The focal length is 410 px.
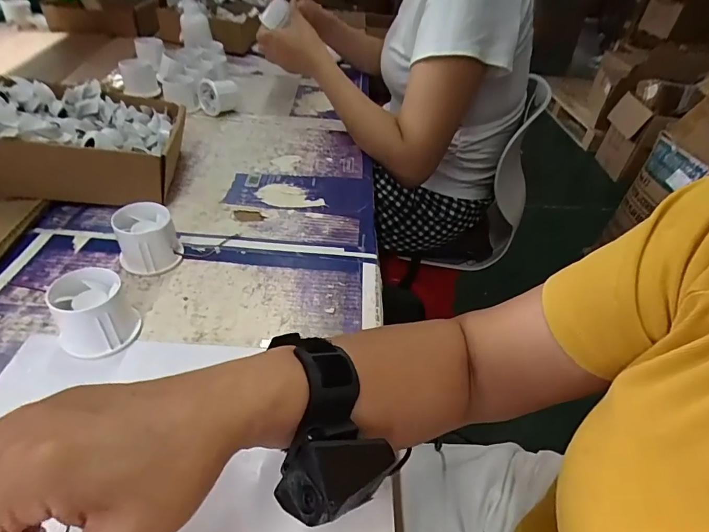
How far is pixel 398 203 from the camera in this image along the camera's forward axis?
0.78m

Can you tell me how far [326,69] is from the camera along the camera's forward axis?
2.140 feet

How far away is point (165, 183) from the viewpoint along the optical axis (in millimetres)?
492

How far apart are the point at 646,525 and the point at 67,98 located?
2.263ft

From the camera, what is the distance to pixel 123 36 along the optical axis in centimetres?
96.9

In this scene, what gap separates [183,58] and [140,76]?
103 millimetres

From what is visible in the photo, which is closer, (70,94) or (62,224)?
(62,224)

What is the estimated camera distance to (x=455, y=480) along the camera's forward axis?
16.13 inches

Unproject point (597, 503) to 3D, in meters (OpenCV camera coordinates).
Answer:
(0.122, 0.119, 0.206)

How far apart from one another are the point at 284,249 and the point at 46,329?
8.76 inches

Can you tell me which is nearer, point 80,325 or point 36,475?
point 36,475

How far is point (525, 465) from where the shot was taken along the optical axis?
425 mm

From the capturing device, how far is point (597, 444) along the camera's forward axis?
0.710ft

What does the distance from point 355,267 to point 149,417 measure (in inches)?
11.64

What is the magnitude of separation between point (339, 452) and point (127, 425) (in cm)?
9.9

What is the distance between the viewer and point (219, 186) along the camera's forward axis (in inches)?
21.61

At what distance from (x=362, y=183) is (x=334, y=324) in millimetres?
268

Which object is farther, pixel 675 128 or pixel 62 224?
pixel 675 128

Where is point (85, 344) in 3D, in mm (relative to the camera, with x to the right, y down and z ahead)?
(-209, 61, 320)

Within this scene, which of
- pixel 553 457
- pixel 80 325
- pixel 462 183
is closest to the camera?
pixel 80 325

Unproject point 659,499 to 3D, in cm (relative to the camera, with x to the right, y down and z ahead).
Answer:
(13.8, 10.6, 18.7)

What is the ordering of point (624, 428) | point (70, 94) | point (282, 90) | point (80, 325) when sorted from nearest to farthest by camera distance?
point (624, 428) < point (80, 325) < point (70, 94) < point (282, 90)

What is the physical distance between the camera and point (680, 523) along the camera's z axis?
0.586 feet
